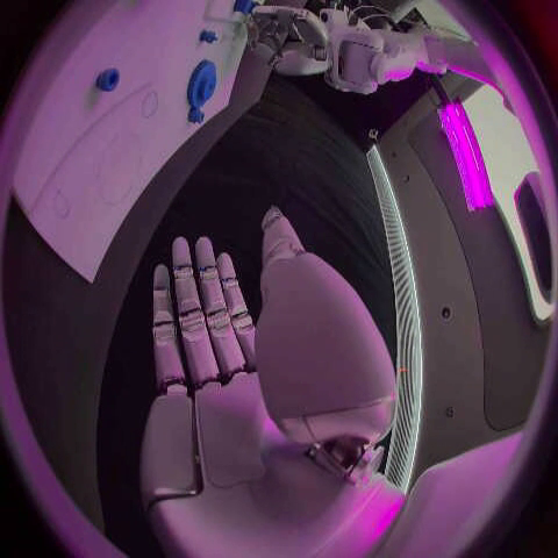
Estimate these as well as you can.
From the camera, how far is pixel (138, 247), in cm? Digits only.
20.1
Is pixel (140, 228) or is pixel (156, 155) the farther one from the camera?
pixel (140, 228)
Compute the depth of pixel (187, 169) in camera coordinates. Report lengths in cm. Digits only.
27.8
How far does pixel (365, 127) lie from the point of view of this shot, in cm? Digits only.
186.7
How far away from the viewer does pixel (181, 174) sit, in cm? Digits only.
26.5
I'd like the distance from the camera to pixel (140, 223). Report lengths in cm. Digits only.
18.4
